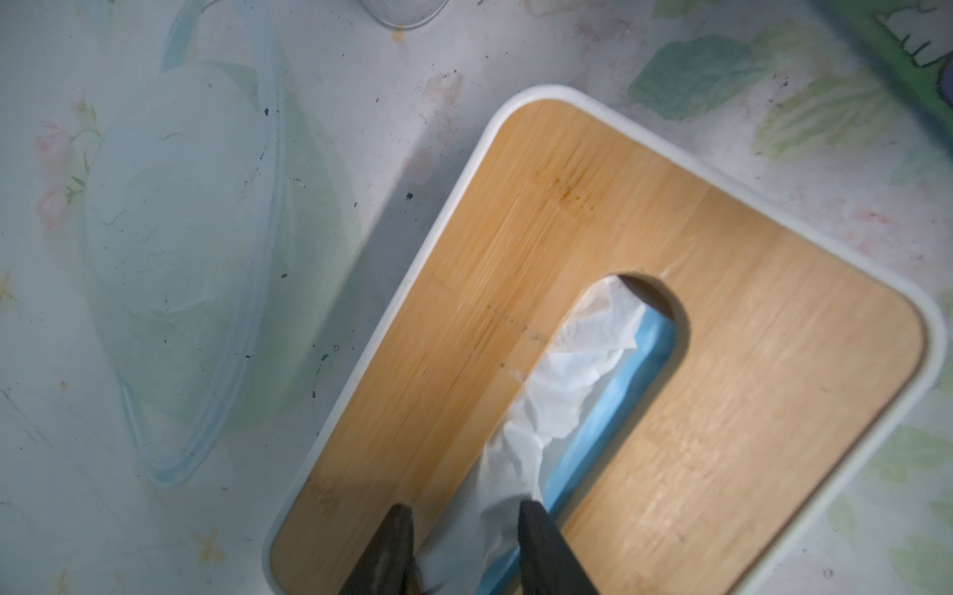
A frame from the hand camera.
(1) How far does the slotted bamboo lid at (747,412) sit to either side of the jaws?
1. right: 73mm
2. left: 73mm
Solution: 1. right: 73mm
